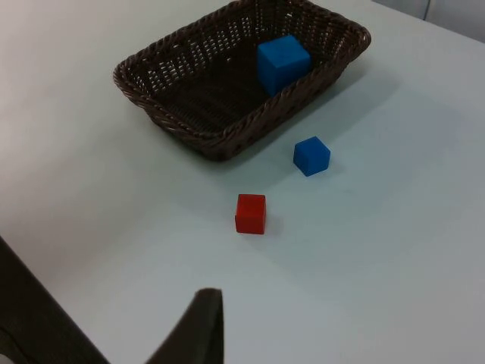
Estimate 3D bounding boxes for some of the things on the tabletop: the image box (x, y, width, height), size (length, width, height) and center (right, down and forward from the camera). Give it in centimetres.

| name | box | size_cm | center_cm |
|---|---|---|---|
| red cube | [235, 194, 31, 40] | [3.2, 2.9, 2.7] | [0.9, 3.5, 47.0] |

